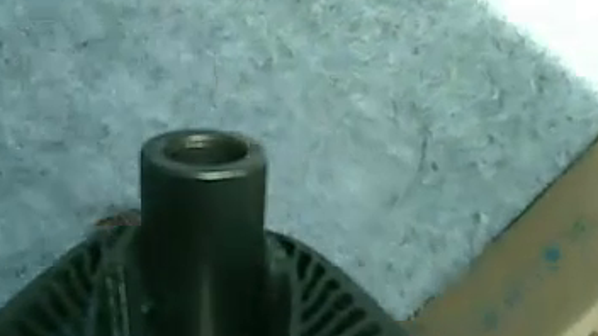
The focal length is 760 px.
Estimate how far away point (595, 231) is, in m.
0.189
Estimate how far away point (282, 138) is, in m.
0.214
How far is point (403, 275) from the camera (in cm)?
22.3
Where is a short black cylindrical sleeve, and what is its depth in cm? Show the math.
Pixel: (203, 274)
Edges: (140, 261), (267, 261)
Size in pixels = 267 − 140 = 127 px
Actual size ≈ 1.8 cm
Distance = focal length × actual size ÷ size in pixels = 760 × 1.8 ÷ 127 = 10.8 cm
